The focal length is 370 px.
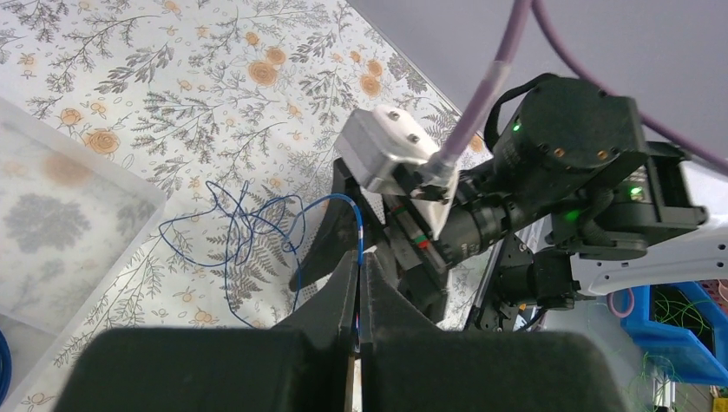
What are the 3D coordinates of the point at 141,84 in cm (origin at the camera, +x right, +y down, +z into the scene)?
(-26.3, -14.3, 43.8)

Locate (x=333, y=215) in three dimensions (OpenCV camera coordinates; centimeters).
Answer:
(-2.2, 0.7, 27.1)

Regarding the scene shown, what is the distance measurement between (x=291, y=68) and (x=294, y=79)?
0.058 ft

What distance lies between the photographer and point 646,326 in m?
0.731

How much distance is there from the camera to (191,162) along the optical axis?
0.441 meters

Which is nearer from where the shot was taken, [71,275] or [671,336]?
[71,275]

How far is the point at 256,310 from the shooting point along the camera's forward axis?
42.9cm

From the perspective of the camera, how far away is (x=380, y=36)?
2.218ft

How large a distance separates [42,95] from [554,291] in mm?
658

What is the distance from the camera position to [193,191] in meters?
0.432

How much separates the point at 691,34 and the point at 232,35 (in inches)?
25.83

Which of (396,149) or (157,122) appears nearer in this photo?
(396,149)

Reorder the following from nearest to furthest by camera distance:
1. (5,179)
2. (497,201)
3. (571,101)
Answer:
1. (571,101)
2. (497,201)
3. (5,179)

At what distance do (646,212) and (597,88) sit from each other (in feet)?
0.334

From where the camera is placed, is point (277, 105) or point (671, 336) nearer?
point (277, 105)

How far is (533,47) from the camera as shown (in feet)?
2.113

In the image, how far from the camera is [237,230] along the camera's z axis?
1.459ft

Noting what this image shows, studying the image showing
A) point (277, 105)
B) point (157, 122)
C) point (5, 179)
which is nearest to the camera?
point (5, 179)

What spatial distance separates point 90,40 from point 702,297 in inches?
45.98

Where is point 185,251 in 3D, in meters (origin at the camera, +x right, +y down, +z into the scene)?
(-0.197, 0.051, 0.409)

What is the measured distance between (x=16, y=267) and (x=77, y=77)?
0.209 meters

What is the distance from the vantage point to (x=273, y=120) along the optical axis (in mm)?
514

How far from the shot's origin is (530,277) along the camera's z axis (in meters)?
0.576
